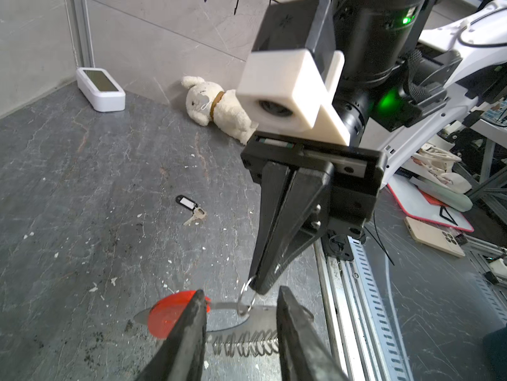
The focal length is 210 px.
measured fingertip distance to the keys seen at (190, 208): 14.1 in
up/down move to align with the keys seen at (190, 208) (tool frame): down: 6.1 in
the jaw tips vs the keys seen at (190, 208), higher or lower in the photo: lower
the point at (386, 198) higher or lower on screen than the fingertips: higher
